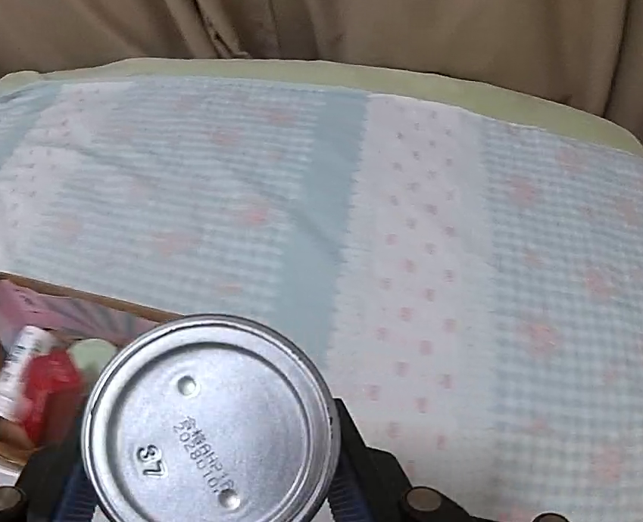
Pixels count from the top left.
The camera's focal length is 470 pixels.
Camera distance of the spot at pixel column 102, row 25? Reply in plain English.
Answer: The distance between the camera and the spot at pixel column 102, row 25 comes out to 77.8 centimeters.
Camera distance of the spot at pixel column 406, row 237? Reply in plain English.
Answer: The distance between the camera and the spot at pixel column 406, row 237 comes out to 51.4 centimeters.
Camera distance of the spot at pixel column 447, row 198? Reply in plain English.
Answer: The distance between the camera and the spot at pixel column 447, row 198 comes out to 54.7 centimeters.
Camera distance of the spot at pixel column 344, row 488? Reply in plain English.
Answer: The distance between the camera and the spot at pixel column 344, row 488 comes out to 9.1 centimeters.
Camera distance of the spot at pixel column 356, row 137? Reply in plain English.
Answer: The distance between the camera and the spot at pixel column 356, row 137 comes out to 61.2 centimeters.
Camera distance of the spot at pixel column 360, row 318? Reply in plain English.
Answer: The distance between the camera and the spot at pixel column 360, row 318 comes out to 46.0 centimeters.
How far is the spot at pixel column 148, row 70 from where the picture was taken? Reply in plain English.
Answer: The photo places the spot at pixel column 148, row 70 at a depth of 77.5 centimeters.
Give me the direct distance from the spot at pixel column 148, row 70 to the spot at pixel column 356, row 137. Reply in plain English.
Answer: As the crow flies, the spot at pixel column 148, row 70 to the spot at pixel column 356, row 137 is 43.9 centimeters.
